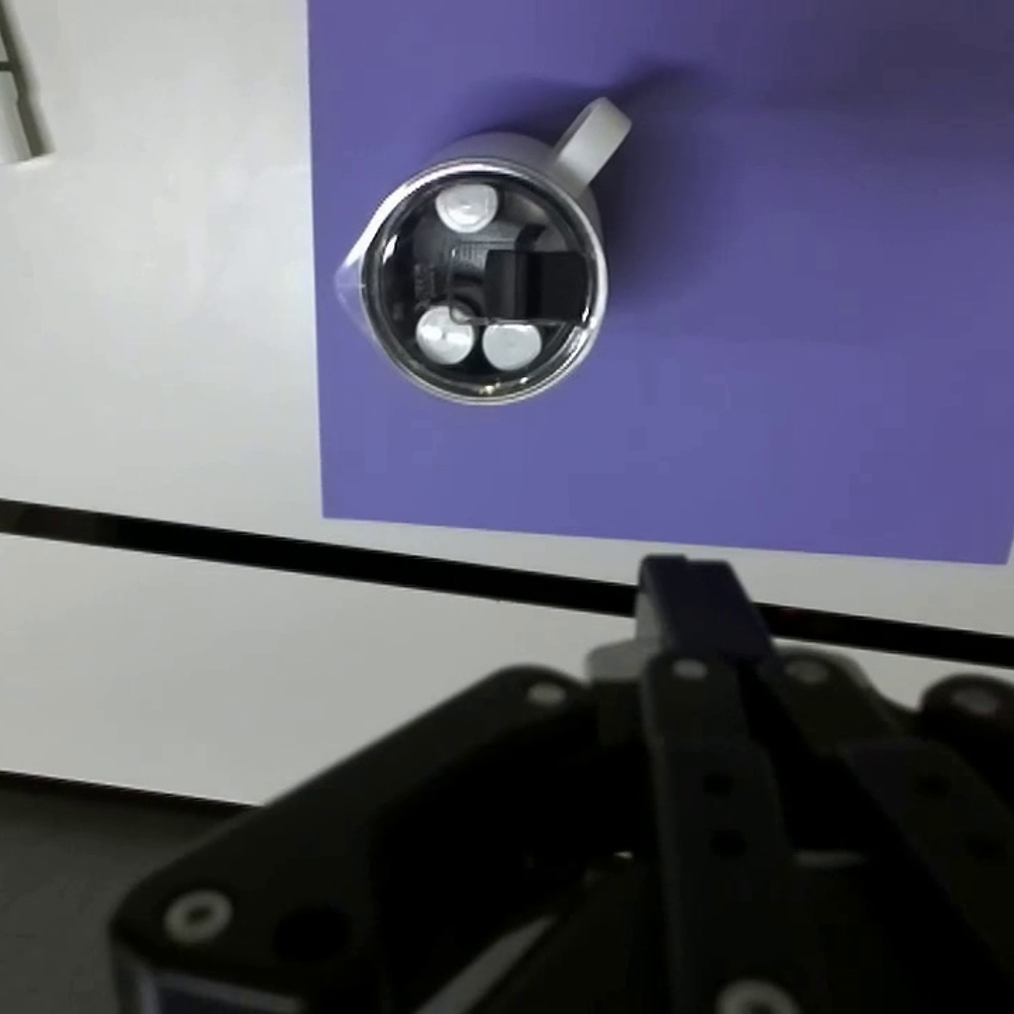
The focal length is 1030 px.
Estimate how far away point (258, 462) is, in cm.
49.7
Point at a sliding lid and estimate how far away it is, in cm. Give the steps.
Position in the image: (459, 275)
Edges: (399, 198), (565, 365)
Apparent size = √((565 - 399)² + (365 - 198)²) = 235 px
Actual size ≈ 8.0 cm
Distance = focal length × actual size / apparent size = 1030 × 8.0 / 235 = 35.1 cm
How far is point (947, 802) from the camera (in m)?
0.10
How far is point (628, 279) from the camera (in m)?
0.45
